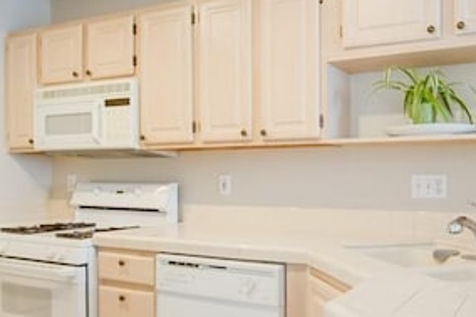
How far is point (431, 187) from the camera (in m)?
2.32
